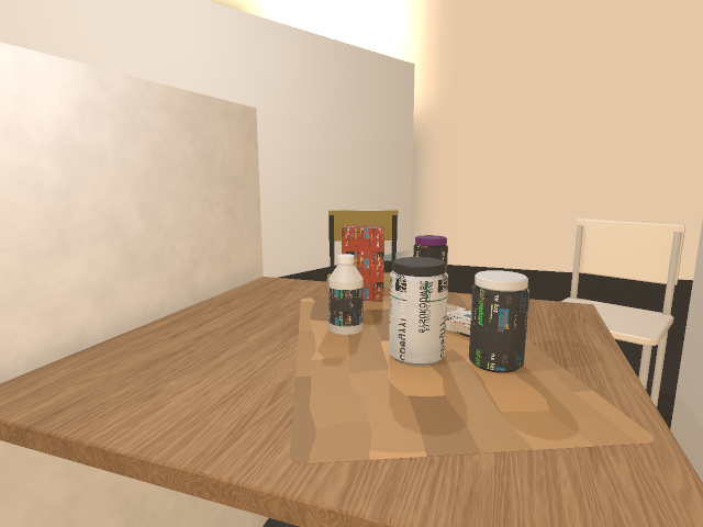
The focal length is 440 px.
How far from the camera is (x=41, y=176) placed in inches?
25.79

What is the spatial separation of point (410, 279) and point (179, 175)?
0.566 m

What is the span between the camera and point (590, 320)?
0.877 metres

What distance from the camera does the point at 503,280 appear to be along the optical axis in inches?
24.36

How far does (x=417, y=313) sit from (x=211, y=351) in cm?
34.1

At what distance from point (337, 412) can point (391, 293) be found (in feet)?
0.677

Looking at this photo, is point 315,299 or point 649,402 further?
point 315,299

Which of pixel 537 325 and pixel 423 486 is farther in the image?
pixel 537 325

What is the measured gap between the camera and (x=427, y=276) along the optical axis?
0.640 metres

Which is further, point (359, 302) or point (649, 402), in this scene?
point (359, 302)

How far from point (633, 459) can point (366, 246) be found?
0.638m

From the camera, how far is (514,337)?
627 mm

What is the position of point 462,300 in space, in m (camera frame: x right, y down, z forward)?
(0.255, 0.084, 1.015)

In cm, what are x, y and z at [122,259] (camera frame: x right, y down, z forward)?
(-41.4, -0.7, 80.3)

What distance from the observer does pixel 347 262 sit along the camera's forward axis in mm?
789

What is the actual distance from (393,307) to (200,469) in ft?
1.128

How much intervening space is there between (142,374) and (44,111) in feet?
1.354

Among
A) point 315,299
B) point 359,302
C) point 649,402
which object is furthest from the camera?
point 315,299

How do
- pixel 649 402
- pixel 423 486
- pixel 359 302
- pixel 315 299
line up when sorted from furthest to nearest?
pixel 315 299, pixel 359 302, pixel 649 402, pixel 423 486

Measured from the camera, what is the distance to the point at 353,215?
267.5 centimetres

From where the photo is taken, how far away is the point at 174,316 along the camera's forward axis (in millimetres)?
902

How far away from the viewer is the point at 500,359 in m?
0.633

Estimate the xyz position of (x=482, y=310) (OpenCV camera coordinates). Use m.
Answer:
(0.187, 0.067, 0.634)
